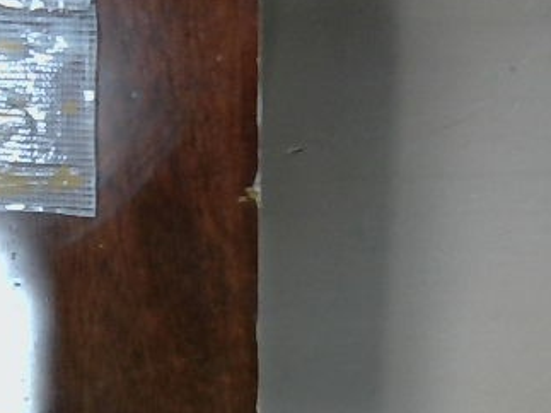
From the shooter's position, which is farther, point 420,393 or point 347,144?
point 420,393

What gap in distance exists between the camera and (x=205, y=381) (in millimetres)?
221

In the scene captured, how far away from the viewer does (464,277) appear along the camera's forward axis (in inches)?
17.20

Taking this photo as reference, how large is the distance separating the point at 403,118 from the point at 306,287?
0.103m

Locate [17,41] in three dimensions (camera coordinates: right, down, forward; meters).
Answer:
(-0.064, -0.041, 0.190)

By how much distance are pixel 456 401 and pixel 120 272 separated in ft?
0.985

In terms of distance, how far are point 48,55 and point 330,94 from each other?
0.229 meters

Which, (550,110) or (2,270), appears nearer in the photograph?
(2,270)

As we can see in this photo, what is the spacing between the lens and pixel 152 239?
0.208 metres

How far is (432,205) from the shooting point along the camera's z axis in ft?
1.391

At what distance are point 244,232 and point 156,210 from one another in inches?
0.95

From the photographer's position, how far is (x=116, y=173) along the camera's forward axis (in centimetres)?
20.3

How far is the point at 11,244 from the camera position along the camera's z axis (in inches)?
8.14

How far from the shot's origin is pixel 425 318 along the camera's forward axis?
17.41 inches

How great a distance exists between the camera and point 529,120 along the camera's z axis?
415 mm

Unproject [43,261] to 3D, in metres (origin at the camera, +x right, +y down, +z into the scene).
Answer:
(-0.063, 0.015, 0.208)

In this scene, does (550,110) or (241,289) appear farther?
(550,110)

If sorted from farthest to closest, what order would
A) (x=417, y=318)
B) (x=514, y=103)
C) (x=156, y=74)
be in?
(x=417, y=318) > (x=514, y=103) > (x=156, y=74)

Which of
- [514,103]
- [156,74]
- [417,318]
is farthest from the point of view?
[417,318]

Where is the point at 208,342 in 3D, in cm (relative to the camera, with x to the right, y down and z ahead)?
(-1.8, 3.8, 21.8)

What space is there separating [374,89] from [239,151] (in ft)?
0.704

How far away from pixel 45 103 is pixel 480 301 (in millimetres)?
308

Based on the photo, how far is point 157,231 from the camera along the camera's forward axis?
0.208 meters
